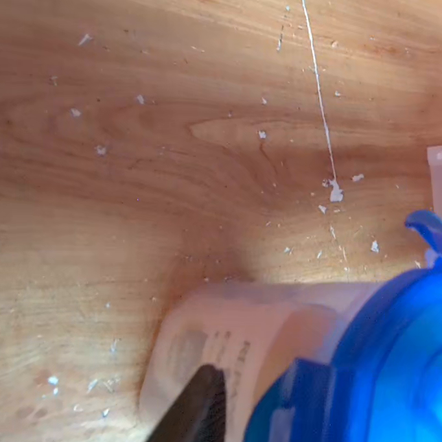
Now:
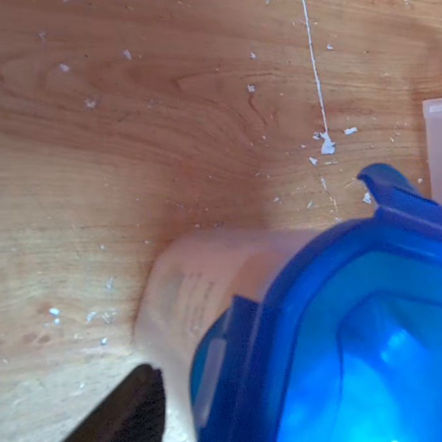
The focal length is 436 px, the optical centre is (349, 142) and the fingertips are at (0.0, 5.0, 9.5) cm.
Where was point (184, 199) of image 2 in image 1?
[194, 251]
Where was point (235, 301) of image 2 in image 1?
[297, 363]
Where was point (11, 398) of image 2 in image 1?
out of view
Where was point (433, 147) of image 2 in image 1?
[438, 193]
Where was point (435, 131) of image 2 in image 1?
[440, 177]
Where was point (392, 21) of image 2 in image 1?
[395, 69]
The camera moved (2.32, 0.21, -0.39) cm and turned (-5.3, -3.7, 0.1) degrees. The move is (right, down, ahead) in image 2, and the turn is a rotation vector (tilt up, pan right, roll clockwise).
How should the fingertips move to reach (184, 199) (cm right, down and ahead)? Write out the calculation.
Match in image 1: (194, 251)
Lens distortion: small
Corrected for the turn = (194, 251) rotated by (5.3, 3.7, -0.1) degrees = (228, 207)
Shift in x = 228 - 184 = 44 px
Pixels from centre = 228 - 349 = -121 px
Depth = (focal length * move right - pixels from centre * move ahead) / shift = (436 * 2.32 - (-121) * (-0.39)) / 44 = (1011.52 - 47.19) / 44 = 964.33 / 44 = 21.9 cm
Right of the camera ~ -8.3 cm
Down from the camera ~ 2.7 cm
Offset = (right, down, depth) - fingertips = (-8.3, 2.7, 21.9) - (0.0, 5.0, 9.5) = (-8.3, -2.3, 12.4) cm
Between the fingers? no
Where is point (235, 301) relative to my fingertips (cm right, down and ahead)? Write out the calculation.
Match in image 1: (297, 363)
Lens distortion: small
Corrected for the turn = (297, 363) rotated by (5.3, 3.7, -0.1) degrees = (327, 313)
Shift in x = 327 - 235 = 92 px
Pixels from centre = 327 - 349 = -22 px
Depth = (focal length * move right - pixels from centre * move ahead) / shift = (436 * 2.32 - (-22) * (-0.39)) / 92 = (1011.52 - 8.58) / 92 = 1002.94 / 92 = 10.9 cm
Right of the camera ~ -2.9 cm
Down from the camera ~ 3.7 cm
Offset = (right, down, depth) - fingertips = (-2.9, 3.7, 10.9) - (0.0, 5.0, 9.5) = (-2.9, -1.3, 1.4) cm
Between the fingers? no
